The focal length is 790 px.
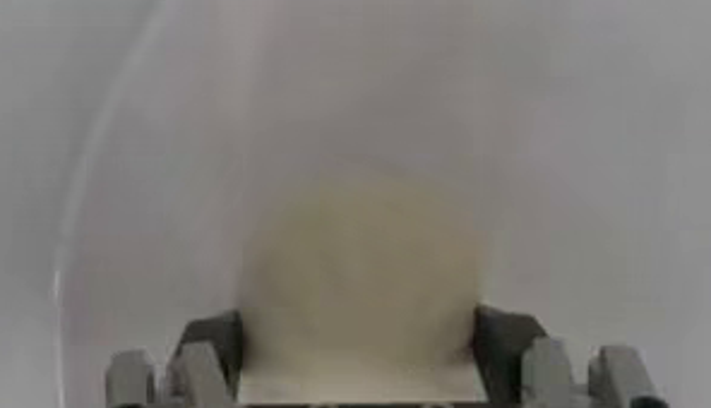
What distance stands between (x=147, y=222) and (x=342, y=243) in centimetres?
5.7

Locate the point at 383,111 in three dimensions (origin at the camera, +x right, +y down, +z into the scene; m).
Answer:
(0.008, -0.029, 0.244)

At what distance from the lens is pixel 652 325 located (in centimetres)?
26.8

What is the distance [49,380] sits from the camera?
0.241m

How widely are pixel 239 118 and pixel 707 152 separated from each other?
0.154 m

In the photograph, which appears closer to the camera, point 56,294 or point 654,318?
point 56,294

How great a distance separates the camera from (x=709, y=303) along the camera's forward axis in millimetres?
270

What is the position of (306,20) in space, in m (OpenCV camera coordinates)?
(-0.015, -0.055, 0.232)

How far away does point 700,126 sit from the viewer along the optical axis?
26.2cm

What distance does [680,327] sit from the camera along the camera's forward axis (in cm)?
27.0

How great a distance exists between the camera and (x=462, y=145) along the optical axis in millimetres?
250

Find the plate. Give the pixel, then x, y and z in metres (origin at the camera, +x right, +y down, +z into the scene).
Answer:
(632, 123), at (0.090, -0.026, 0.259)

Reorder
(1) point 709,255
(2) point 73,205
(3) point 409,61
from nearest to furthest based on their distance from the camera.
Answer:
(2) point 73,205 < (3) point 409,61 < (1) point 709,255

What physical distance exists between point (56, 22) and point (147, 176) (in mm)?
56

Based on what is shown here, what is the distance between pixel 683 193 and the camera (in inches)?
10.42

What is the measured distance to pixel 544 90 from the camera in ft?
0.828

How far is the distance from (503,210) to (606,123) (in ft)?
0.144

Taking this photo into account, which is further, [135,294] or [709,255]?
[709,255]
